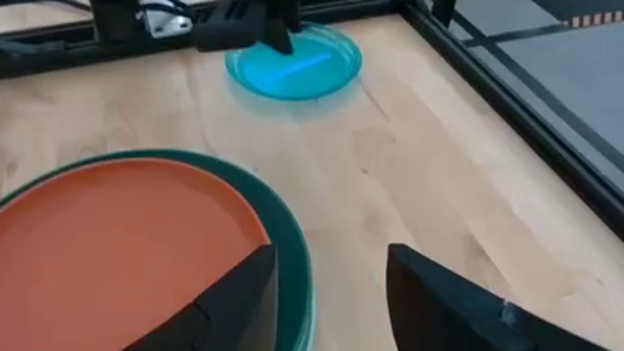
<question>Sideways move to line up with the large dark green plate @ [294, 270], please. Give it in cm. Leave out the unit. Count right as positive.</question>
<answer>-0.5</answer>
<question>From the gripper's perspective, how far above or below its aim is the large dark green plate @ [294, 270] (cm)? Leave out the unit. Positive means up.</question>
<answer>-10.0</answer>
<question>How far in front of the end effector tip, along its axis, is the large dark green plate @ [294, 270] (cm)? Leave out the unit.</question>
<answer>16.2</answer>
